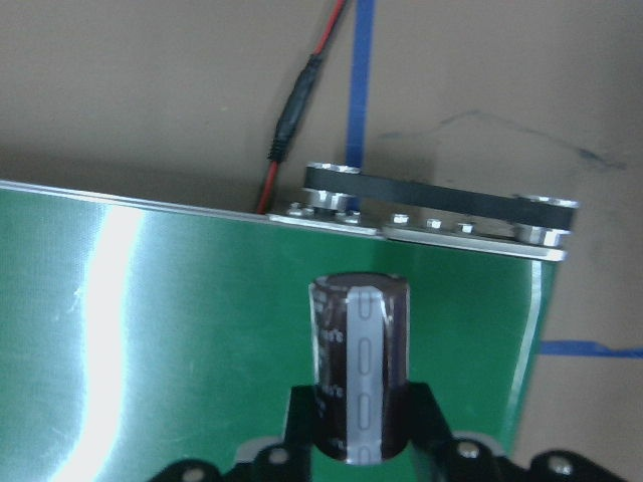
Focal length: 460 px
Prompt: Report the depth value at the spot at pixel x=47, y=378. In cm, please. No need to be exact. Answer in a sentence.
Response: That's 20 cm.

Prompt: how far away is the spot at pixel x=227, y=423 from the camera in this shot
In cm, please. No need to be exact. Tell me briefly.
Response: 20 cm, roughly.

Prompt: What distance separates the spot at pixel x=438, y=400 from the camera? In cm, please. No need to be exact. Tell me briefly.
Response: Looks like 20 cm.

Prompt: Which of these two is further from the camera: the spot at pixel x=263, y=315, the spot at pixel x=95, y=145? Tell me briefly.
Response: The spot at pixel x=95, y=145, I'd say.

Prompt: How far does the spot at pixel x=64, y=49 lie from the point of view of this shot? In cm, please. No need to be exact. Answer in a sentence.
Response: The depth is 24 cm.

